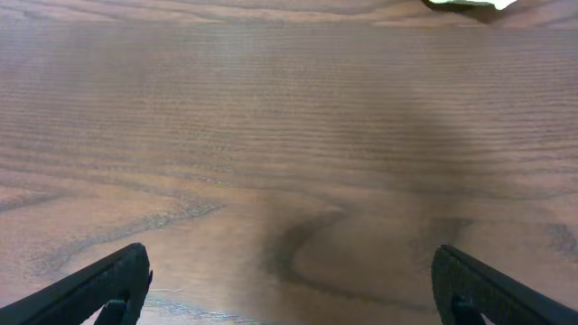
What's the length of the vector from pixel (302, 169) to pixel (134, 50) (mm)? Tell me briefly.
The segment joining pixel (302, 169) and pixel (134, 50) has a length of 190 mm.
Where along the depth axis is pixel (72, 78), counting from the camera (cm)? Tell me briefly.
The range from the camera to pixel (72, 78) is 25 cm.
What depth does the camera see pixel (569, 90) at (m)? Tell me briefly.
The distance from the camera to pixel (569, 90) is 0.22 m.
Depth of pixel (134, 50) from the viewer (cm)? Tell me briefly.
Measured from the camera, pixel (134, 50) is 26 cm away.
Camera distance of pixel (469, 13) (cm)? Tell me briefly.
Looking through the camera, pixel (469, 13) is about 27 cm away.
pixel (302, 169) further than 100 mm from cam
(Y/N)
Y.
